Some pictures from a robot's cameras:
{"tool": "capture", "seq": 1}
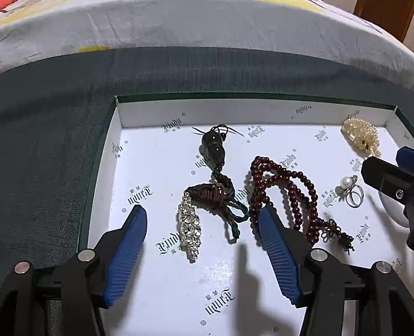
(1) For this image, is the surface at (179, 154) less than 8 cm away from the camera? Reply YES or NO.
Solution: NO
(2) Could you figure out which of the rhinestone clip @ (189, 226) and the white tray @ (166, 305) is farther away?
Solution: The rhinestone clip is further.
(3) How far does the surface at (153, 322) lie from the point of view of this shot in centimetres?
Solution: Close to 11.2 cm.
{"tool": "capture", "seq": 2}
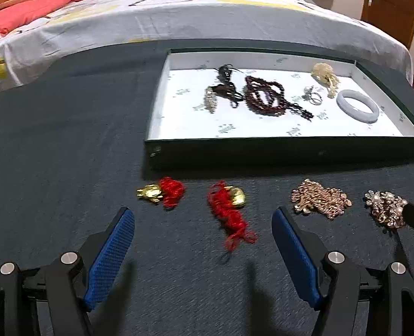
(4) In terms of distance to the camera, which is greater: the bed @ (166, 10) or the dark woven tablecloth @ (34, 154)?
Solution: It's the bed.
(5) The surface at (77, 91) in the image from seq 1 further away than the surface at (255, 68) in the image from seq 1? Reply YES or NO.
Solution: NO
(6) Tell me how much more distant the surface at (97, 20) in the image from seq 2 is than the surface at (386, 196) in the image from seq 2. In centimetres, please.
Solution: I'd say 31.4 cm.
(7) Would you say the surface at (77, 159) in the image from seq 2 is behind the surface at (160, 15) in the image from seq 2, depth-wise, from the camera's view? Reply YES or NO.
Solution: NO
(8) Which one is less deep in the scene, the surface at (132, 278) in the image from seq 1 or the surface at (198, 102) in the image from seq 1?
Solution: Closer: the surface at (132, 278) in the image from seq 1
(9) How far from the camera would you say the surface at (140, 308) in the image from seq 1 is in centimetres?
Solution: 11.7 cm, roughly.
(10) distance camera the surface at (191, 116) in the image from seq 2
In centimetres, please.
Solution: Roughly 25.3 cm from the viewpoint.
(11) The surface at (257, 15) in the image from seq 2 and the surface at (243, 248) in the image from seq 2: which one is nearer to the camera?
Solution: The surface at (243, 248) in the image from seq 2 is closest.
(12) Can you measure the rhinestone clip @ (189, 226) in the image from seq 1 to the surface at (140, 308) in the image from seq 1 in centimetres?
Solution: About 6.2 cm, straight-line.
